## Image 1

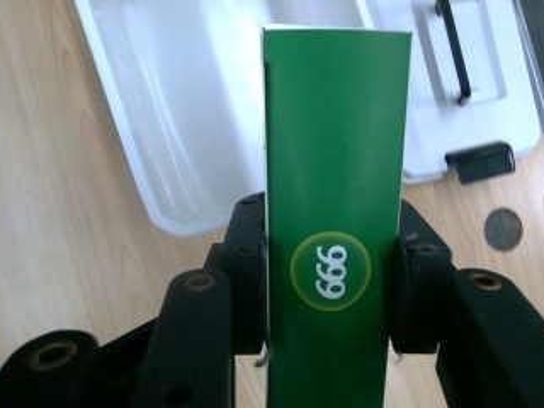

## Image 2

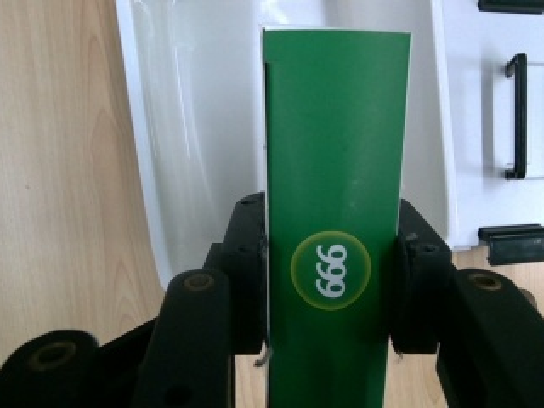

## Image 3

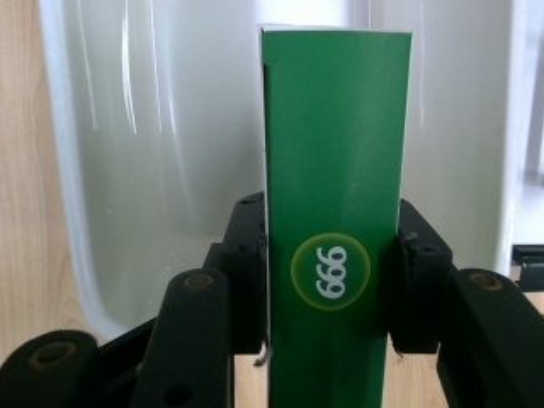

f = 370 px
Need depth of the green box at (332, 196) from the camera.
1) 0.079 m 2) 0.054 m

1)

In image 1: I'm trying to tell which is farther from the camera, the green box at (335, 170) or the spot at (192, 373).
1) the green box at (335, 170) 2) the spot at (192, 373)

1)

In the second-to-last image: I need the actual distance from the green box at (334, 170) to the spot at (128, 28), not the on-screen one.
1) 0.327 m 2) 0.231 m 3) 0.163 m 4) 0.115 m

3)

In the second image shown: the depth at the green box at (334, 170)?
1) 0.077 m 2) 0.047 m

1)

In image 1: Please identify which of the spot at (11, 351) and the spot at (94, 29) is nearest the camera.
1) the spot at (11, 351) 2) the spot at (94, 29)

2)

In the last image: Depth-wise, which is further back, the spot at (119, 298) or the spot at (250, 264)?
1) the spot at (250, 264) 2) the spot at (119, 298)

2)

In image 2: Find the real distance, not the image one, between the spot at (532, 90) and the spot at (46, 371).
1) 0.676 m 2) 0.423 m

2)

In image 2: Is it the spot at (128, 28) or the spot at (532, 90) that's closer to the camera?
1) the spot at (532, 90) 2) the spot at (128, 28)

2)

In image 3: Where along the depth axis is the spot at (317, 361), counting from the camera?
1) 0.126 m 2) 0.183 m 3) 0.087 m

3)

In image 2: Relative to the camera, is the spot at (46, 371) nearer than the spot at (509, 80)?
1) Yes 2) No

1)

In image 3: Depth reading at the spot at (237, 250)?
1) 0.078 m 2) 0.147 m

1)

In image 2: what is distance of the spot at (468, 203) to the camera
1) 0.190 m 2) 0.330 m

2)

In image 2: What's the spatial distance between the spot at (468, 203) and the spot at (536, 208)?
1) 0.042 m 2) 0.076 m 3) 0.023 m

2)

